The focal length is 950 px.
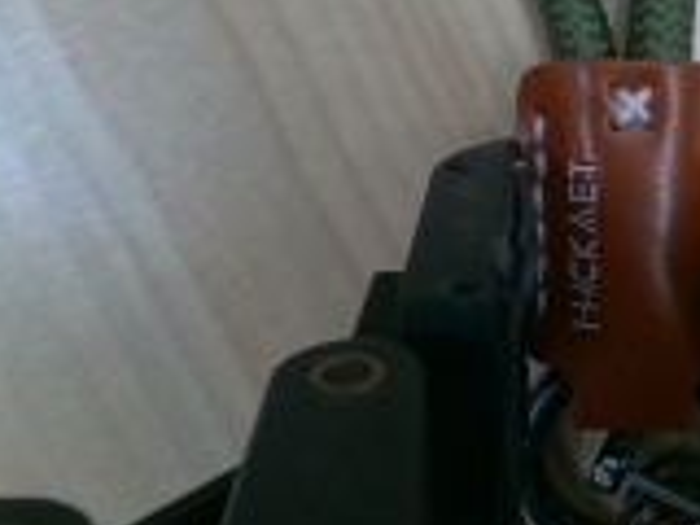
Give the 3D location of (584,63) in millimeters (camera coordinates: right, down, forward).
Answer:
(20, -17, 79)

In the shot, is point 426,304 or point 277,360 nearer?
point 426,304

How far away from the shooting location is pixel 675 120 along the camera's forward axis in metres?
0.078

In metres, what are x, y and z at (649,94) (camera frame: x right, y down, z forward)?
(0.026, -0.014, 0.078)

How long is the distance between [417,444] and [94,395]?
72 millimetres

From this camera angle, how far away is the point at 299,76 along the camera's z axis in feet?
0.375

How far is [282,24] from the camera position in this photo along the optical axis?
11.4 centimetres

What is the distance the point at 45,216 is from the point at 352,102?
0.130 ft

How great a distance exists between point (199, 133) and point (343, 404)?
0.060 meters

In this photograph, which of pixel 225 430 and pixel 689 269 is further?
pixel 225 430

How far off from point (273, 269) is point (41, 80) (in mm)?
36

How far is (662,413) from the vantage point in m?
0.082

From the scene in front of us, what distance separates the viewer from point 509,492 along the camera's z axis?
0.252ft

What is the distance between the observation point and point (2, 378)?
128mm

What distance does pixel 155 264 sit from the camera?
12.2 cm

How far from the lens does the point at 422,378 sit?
68mm

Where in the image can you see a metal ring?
(640, 483)
